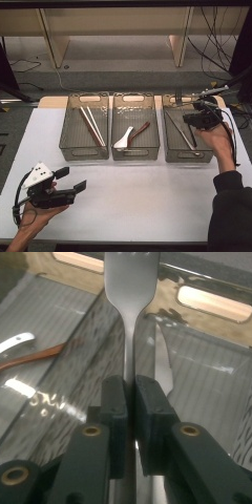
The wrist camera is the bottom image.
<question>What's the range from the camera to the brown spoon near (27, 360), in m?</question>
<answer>0.264 m</answer>
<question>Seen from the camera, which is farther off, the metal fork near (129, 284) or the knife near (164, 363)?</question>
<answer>The knife</answer>
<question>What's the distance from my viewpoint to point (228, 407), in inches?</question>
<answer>10.1 in</answer>
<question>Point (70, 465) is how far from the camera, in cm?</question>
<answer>5.4 cm</answer>
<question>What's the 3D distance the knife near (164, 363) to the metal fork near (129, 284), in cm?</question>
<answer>17.1 cm</answer>
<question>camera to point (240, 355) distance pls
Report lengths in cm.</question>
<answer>28.9 cm</answer>
